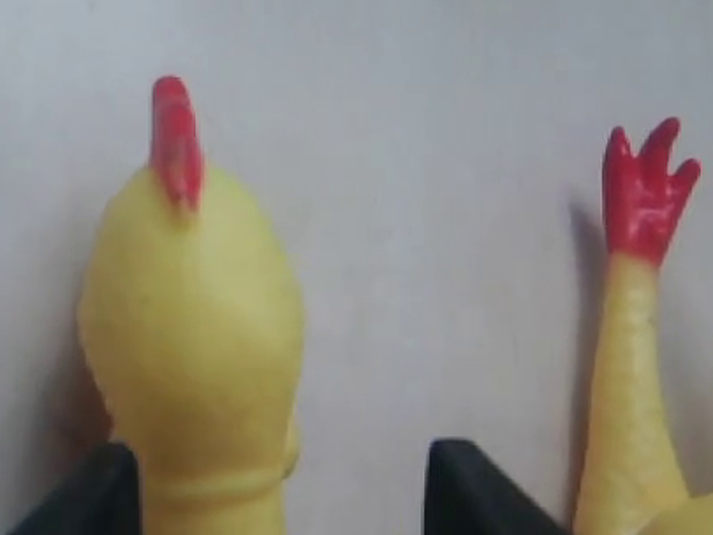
Query: What's the depth of the point at (257, 423) in this frame?
Result: 13.6 cm
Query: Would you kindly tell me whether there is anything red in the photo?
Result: Yes, there are red parts in the photo.
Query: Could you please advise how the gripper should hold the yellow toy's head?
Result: Gently, around the neck.
Query: how much deeper in the frame is the point at (243, 153) than the chicken near (192, 326)
Result: 7.5 cm
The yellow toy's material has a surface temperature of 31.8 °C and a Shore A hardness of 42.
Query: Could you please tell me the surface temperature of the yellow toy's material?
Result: The surface temperature of the toy's material is 31.8 °C.
Query: How much farther than the point at (231, 328) is the point at (280, 141) from the camera?
Result: 8.0 cm
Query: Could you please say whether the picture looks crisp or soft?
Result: The picture looks rather soft and slightly blurry.
